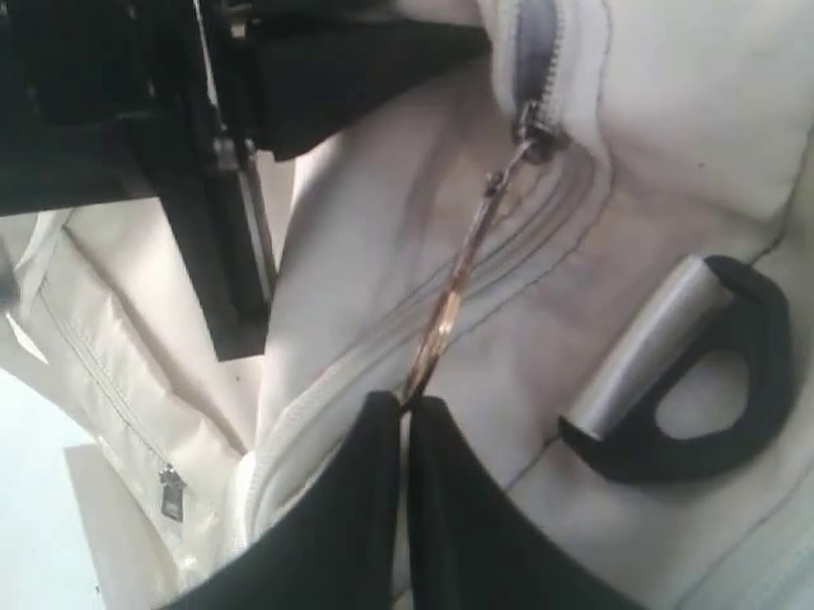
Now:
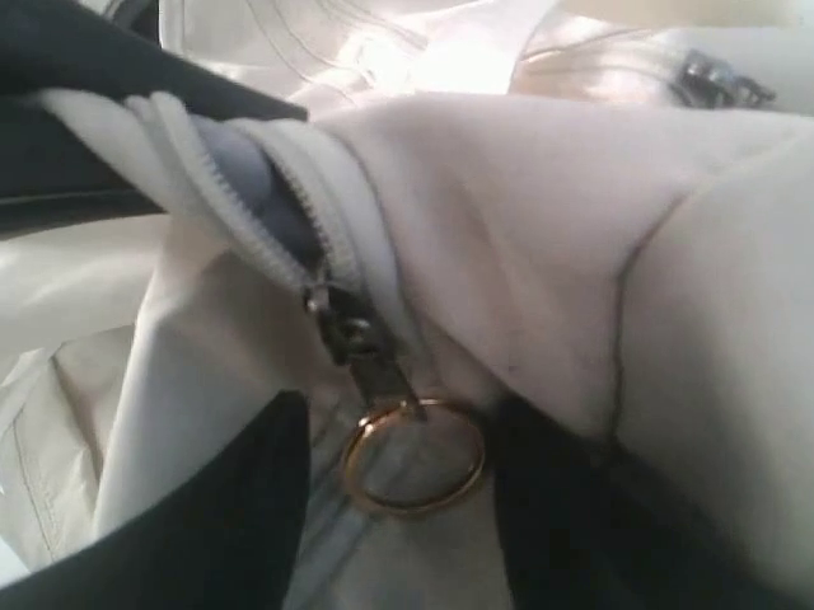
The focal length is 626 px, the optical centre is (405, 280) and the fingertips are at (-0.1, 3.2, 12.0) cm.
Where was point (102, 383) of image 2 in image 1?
[114, 238]
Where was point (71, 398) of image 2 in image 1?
[89, 256]
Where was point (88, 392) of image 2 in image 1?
[104, 248]
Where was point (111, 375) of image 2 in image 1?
[121, 230]
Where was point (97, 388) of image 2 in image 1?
[110, 243]
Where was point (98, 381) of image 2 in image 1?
[111, 238]
